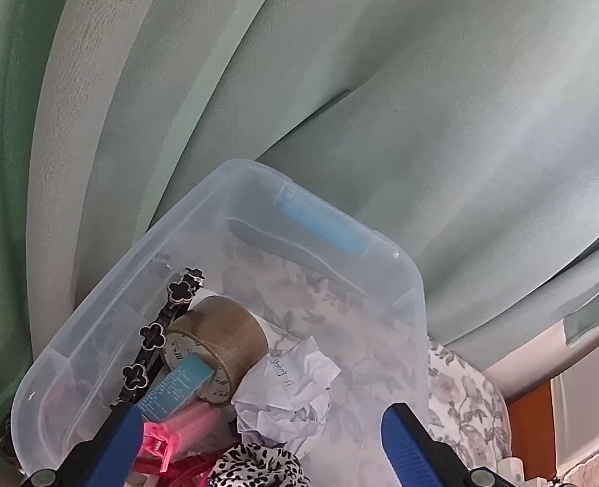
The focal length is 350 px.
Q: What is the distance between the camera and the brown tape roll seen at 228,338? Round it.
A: Maybe 11 inches.
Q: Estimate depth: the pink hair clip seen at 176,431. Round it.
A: Somewhere near 8 inches.
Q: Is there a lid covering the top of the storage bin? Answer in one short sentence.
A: No, the bin is open at the top.
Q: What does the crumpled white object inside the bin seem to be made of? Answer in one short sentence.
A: It seems to be made of paper.
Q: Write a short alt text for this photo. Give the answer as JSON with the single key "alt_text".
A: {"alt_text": "A clear plastic bin holding a roll of brown tape, crumpled paper and other small items, in front of pale green curtains"}
